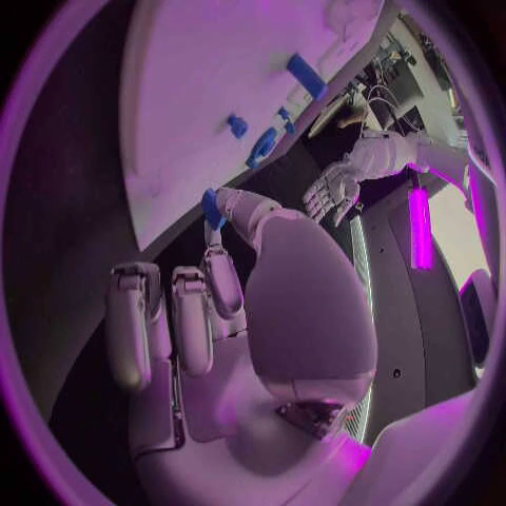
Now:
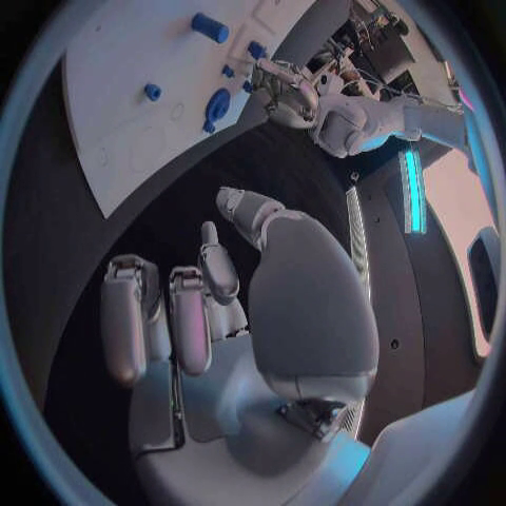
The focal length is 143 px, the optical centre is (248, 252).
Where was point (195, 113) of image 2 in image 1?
[246, 148]
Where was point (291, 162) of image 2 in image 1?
[301, 192]
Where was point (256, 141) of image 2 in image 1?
[269, 169]
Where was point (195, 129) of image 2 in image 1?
[240, 163]
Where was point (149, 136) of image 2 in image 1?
[205, 168]
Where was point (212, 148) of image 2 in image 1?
[242, 179]
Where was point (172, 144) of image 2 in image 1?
[218, 178]
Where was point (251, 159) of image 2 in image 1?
[265, 187]
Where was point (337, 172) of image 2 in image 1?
hidden
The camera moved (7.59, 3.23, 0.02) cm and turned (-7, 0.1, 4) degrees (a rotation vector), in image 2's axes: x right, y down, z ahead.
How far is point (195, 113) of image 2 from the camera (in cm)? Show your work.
Match in image 1: (246, 148)
Lens distortion: too large to triangulate
Depth by eye: about 18.8 cm
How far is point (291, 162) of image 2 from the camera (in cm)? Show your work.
Match in image 1: (301, 192)
Lens distortion: too large to triangulate
Depth by eye: about 139.7 cm
